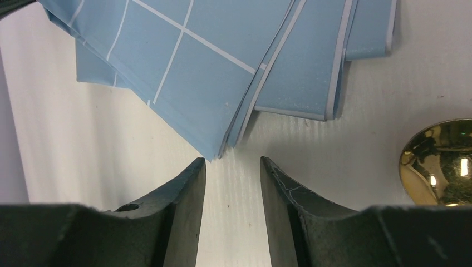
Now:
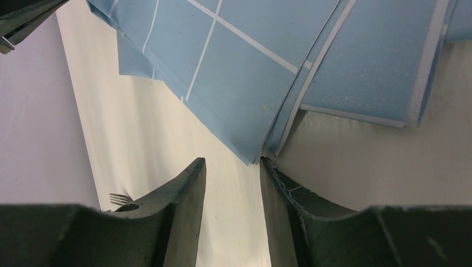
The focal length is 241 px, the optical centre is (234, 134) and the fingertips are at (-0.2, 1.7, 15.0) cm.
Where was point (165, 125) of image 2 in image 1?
[124, 132]
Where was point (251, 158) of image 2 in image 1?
[215, 154]
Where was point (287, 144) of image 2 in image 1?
[243, 140]
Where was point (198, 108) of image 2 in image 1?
[166, 110]
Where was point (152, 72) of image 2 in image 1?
[113, 79]
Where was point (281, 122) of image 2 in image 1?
[240, 118]
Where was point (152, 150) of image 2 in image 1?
[108, 159]
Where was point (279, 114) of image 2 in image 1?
[239, 110]
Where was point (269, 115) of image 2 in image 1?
[231, 110]
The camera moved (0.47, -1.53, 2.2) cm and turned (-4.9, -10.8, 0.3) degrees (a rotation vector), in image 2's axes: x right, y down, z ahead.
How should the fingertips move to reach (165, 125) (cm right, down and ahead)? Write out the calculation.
In image 1: (124, 132)
Lens distortion: small
With the camera's turn undone = (124, 132) rotated by (4.9, 10.8, -0.3) degrees = (175, 112)
Shift in y = 112 − 125 = -13 px
Pixels from centre = 112 − 134 = -22 px
Depth = (focal length × move down − pixels from centre × move ahead) / shift = (241 × (-1.53) − (-22) × 2.2) / (-13) = (-368.73 − (-48.4)) / (-13) = -320.33 / (-13) = 24.6 cm
Right of the camera = (x − centre x) × depth / focal length = (165 − 234) × 24.6 / 241 = -7.0 cm
Down from the camera = (y − centre y) × depth / focal length = (125 − 134) × 24.6 / 241 = -0.9 cm
From the fingertips = (right, down, depth) − fingertips = (-7.0, -0.9, 24.6) − (-0.2, 1.7, 15.0) = (-6.8, -2.6, 9.6) cm
Between the fingers? no
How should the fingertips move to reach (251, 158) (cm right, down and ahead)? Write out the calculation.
In image 1: (215, 154)
Lens distortion: small
With the camera's turn undone = (215, 154) rotated by (4.9, 10.8, -0.3) degrees = (261, 133)
Shift in y = 133 − 158 = -25 px
Pixels from centre = 133 − 134 = -1 px
Depth = (focal length × move down − pixels from centre × move ahead) / shift = (241 × (-1.53) − (-1) × 2.2) / (-25) = (-368.73 − (-2.2)) / (-25) = -366.53 / (-25) = 14.7 cm
Right of the camera = (x − centre x) × depth / focal length = (251 − 234) × 14.7 / 241 = 1.0 cm
Down from the camera = (y − centre y) × depth / focal length = (158 − 134) × 14.7 / 241 = 1.5 cm
From the fingertips = (right, down, depth) − fingertips = (1.0, 1.5, 14.7) − (-0.2, 1.7, 15.0) = (1.2, -0.2, -0.3) cm
Between the fingers? yes
